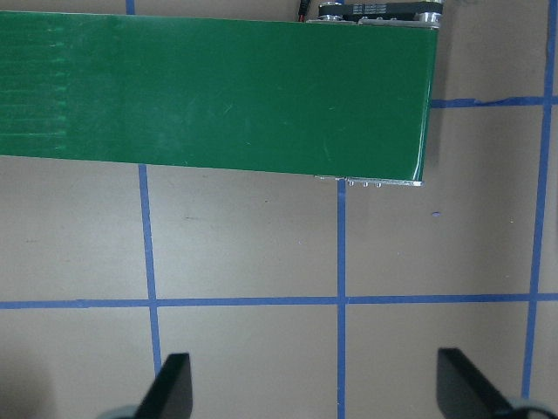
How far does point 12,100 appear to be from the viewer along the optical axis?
0.43 metres

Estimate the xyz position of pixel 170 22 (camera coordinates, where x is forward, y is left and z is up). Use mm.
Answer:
(409, 116, 187)

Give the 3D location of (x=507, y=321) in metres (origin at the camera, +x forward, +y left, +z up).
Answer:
(0.519, -0.289, -0.148)

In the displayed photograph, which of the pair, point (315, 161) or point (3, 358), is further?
point (3, 358)

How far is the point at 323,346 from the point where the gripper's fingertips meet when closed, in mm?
397

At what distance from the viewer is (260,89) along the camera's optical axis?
1.359 feet

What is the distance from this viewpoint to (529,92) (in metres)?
0.47

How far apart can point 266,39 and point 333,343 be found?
1.248ft

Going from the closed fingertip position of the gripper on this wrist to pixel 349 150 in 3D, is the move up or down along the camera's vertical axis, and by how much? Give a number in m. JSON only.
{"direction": "up", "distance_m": 0.119}

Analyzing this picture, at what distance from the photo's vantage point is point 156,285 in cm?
52.8

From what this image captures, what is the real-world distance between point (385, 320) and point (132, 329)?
0.34m

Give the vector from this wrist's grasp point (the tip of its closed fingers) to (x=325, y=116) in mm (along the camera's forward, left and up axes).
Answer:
(256, -32, 153)

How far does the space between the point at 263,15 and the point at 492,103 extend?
28.8 cm

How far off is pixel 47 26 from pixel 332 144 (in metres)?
0.32

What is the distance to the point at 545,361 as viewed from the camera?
526 millimetres

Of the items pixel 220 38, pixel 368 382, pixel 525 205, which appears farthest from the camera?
pixel 368 382

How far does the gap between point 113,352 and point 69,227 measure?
0.587 ft

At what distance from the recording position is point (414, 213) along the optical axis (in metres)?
0.50

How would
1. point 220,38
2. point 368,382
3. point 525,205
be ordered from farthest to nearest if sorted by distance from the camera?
point 368,382 > point 525,205 > point 220,38

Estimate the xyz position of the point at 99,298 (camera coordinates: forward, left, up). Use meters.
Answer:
(0.534, 0.245, -0.121)

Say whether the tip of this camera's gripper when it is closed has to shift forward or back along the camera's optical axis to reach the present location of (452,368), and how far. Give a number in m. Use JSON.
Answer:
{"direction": "back", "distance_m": 0.027}

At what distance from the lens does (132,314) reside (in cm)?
53.6

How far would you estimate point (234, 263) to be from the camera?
51.9 centimetres

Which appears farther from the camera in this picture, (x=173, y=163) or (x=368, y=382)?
(x=368, y=382)

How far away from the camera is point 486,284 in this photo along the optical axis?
511 millimetres

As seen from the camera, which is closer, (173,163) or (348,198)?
(173,163)

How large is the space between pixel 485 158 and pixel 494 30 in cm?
14.7
